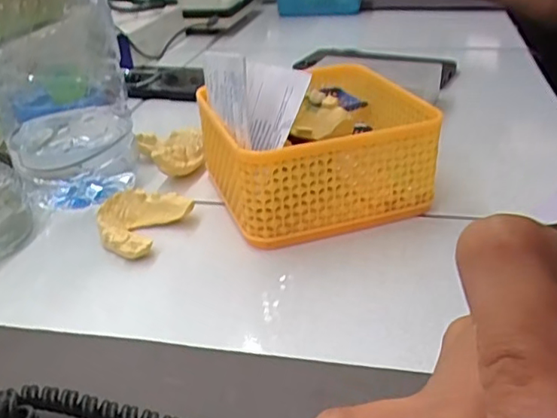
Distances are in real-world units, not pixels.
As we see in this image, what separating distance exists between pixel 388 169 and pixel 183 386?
0.172 m

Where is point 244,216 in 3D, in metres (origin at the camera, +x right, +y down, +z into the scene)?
(-0.020, 0.004, 0.341)

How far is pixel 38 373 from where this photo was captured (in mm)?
276

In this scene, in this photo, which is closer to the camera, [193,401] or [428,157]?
[193,401]

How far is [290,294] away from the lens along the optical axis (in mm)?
306

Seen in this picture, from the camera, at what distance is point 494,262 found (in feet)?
0.337

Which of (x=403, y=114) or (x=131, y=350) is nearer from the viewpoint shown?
(x=131, y=350)

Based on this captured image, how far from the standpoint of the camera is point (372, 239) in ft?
1.157

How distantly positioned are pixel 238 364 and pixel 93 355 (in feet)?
0.233

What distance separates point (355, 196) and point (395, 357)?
112mm

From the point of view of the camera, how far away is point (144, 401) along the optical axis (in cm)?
25.9

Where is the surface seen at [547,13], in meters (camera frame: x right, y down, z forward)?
(0.469, -0.340, 1.014)

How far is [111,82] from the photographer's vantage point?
39.9 centimetres

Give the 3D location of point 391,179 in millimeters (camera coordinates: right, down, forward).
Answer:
(68, -18, 350)

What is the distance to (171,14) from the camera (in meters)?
0.754

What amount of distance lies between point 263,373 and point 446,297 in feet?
0.346

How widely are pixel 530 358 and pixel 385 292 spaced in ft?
0.707

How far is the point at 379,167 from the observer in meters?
0.342

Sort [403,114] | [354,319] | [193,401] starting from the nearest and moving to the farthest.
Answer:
[193,401] < [354,319] < [403,114]

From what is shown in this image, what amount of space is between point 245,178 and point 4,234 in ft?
0.552

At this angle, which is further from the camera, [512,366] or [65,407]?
[65,407]

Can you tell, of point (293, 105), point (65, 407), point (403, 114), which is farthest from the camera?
point (403, 114)

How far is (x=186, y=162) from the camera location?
16.50 inches
